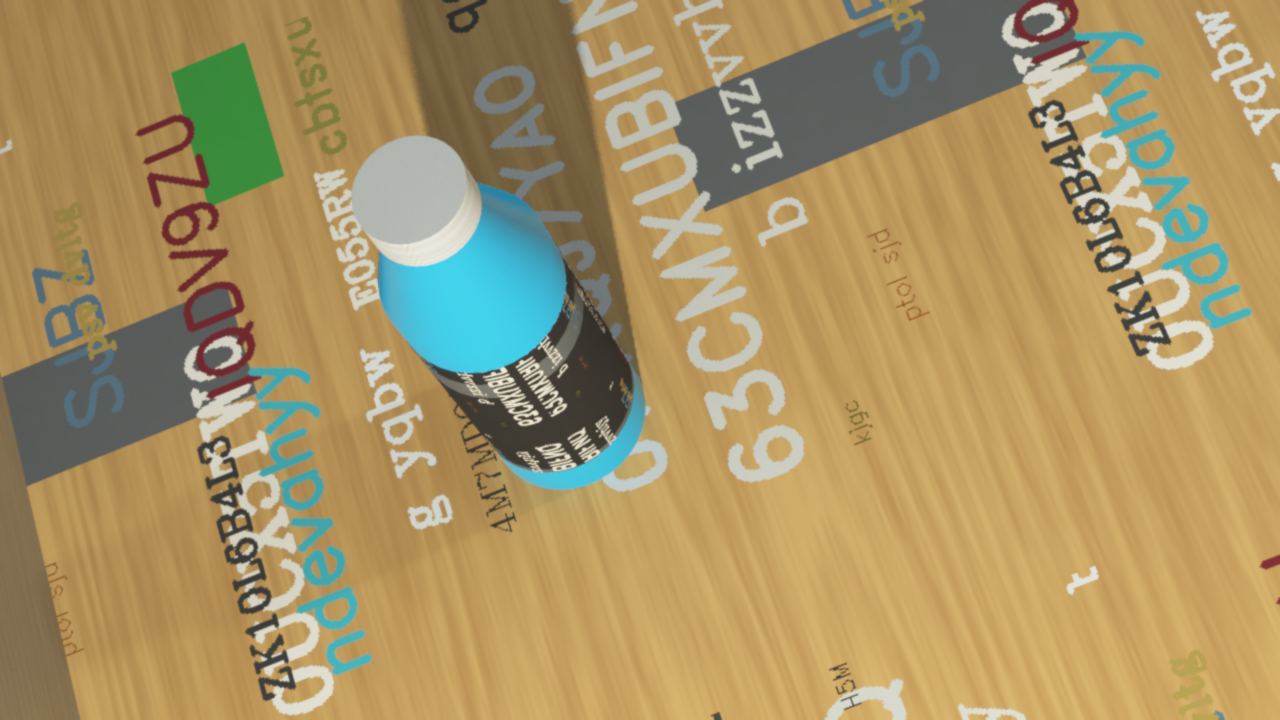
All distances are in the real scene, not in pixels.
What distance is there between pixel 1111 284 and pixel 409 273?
0.22 metres

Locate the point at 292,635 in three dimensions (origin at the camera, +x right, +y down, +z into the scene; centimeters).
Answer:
(-10.3, 8.2, 79.9)

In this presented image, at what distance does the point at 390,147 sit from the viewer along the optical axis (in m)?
0.67

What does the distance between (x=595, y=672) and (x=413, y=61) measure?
21.7 centimetres

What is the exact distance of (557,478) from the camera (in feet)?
2.59

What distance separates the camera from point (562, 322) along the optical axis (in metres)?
0.72

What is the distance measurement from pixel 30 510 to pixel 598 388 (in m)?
0.20

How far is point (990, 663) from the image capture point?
74.6 centimetres

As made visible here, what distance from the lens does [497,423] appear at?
750 mm

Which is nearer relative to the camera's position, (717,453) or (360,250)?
(717,453)

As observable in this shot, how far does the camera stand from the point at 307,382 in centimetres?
83.1

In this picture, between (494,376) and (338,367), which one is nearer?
(494,376)

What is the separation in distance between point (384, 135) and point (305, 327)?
0.07 metres

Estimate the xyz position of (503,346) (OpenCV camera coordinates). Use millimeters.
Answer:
(-36, -4, 704)

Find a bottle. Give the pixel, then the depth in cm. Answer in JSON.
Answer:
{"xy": [497, 315], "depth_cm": 69.4}

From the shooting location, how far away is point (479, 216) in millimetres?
675

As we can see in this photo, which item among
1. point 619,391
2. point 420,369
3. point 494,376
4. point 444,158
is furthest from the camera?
point 420,369

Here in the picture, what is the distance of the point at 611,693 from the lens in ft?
2.52
